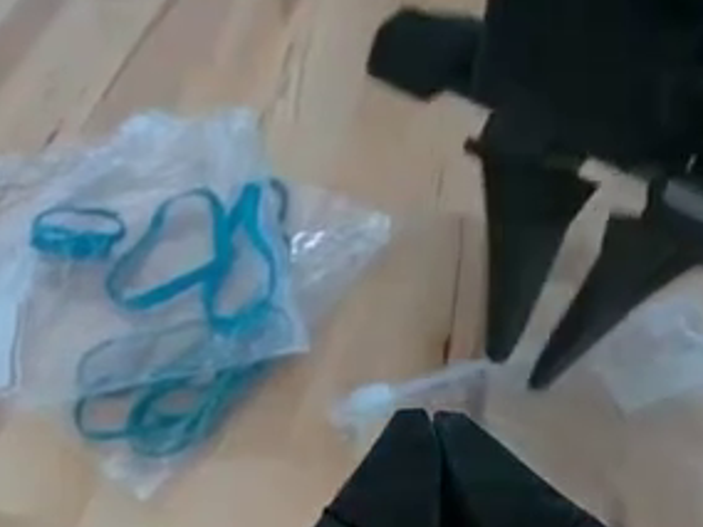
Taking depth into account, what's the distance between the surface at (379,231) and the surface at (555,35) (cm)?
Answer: 17.0 centimeters
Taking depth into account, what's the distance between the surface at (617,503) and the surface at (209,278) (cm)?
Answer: 18.1 centimeters
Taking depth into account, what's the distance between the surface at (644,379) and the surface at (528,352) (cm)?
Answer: 4.6 centimeters
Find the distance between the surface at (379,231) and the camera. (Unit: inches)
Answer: 14.3 inches
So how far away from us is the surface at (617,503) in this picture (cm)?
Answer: 27.7 centimeters
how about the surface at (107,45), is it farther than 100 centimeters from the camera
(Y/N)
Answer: N
